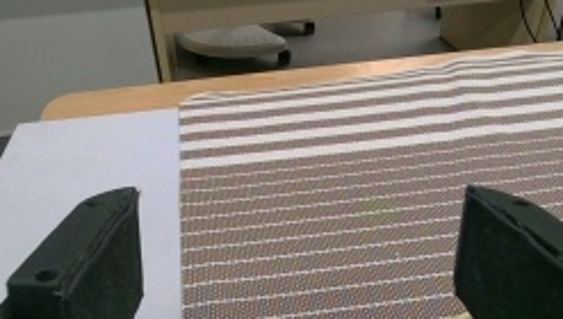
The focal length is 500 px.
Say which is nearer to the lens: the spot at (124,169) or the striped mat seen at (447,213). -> striped mat seen at (447,213)
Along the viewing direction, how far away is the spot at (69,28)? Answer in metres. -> 1.312
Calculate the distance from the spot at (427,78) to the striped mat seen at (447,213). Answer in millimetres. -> 174
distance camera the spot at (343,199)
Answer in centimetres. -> 29.2
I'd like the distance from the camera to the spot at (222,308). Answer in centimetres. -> 22.5
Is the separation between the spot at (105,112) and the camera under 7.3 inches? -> no
